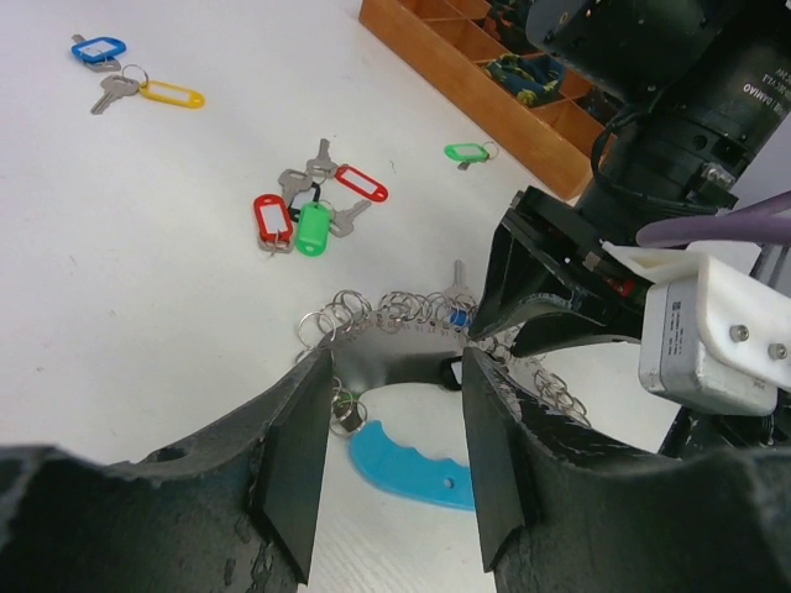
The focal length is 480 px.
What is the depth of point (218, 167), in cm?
35.9
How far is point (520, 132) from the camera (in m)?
0.496
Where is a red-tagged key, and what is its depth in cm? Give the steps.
Pixel: (352, 178)
Edges: (337, 169), (386, 198)
Size in pixels = √((386 − 337)² + (198 − 169)²) = 57 px
True size ≈ 4.7 cm
Depth = focal length × true size / size in pixels = 480 × 4.7 / 57 = 39.6 cm
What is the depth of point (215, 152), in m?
0.367
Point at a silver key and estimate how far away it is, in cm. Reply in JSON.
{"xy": [111, 64], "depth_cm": 38.8}
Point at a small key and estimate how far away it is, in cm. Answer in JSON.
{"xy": [341, 225], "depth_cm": 36.3}
